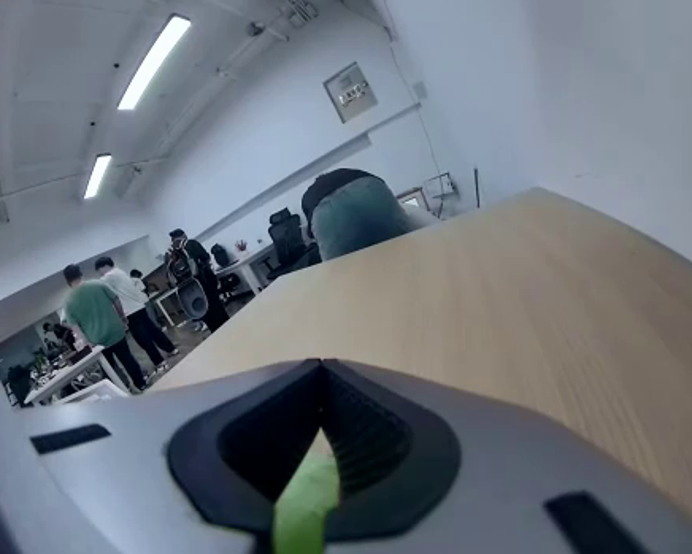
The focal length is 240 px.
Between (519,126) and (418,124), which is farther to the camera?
(418,124)

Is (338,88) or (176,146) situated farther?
(176,146)

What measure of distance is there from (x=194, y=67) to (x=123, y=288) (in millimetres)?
2851

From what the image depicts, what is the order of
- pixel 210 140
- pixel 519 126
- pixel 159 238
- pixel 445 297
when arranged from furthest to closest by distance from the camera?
pixel 159 238
pixel 210 140
pixel 519 126
pixel 445 297

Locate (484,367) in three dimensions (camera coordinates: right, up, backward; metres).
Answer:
(0.139, -0.092, -0.224)

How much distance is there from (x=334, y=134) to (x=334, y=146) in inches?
5.68

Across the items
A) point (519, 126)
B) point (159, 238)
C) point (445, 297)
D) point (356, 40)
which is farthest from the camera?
point (159, 238)

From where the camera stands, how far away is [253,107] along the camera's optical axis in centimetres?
245.0

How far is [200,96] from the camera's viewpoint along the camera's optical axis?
2257 mm

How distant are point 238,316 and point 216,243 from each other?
369.5cm

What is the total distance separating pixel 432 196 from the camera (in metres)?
2.391

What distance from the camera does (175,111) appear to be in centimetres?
241.4

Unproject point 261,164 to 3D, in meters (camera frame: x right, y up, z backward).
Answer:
(-1.109, 1.481, -2.828)

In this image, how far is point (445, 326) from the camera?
12.21 inches

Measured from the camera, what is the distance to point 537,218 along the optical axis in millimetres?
436

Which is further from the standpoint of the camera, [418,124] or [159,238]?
[159,238]

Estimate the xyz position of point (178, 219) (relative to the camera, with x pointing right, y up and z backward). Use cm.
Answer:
(-313.5, 102.2, -380.1)

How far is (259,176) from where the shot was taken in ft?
9.617

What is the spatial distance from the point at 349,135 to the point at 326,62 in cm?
87.6

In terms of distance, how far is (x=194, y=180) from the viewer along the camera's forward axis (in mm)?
3243

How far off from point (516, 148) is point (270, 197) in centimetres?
298.1

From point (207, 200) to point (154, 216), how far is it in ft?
5.970

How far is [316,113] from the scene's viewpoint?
2333mm
